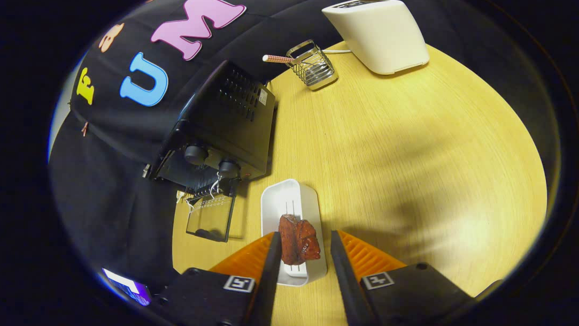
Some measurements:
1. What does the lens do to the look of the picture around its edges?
The view is wide and curved like a fisheye, with dark edges.
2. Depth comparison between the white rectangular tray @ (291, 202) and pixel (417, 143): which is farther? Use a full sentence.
When the white rectangular tray @ (291, 202) and pixel (417, 143) are compared by camera distance, the farther is the white rectangular tray @ (291, 202).
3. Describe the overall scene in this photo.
A gripper with black and orange fingers reaches over a light wood-coloured table, close to a reddish-brown item and a white rectangular container. A black oven-like appliance, a small wire basket and a white appliance are also on the table. Colourful letters stand out against black fabric behind them.
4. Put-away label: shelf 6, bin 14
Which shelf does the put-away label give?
Shelf 6
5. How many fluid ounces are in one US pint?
16 US fluid ounces
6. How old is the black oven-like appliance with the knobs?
The photo doesn't show its age, so I can't tell.
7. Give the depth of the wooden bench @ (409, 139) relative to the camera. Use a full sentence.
Along the camera's viewing axis, the wooden bench @ (409, 139) is 18.6cm out.
